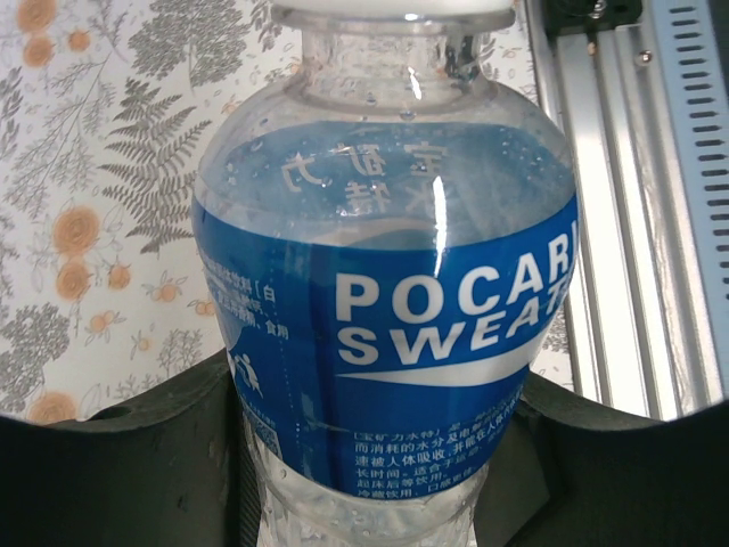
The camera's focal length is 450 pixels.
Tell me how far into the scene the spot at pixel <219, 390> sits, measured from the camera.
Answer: around 8.8 cm
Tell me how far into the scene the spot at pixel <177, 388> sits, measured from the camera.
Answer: around 8.6 cm
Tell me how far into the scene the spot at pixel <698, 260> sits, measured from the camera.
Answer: around 30.5 cm
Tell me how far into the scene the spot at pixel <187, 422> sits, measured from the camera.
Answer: around 7.2 cm
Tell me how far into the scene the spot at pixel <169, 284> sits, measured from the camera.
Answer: around 34.2 cm
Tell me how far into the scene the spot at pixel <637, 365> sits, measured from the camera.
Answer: around 29.8 cm
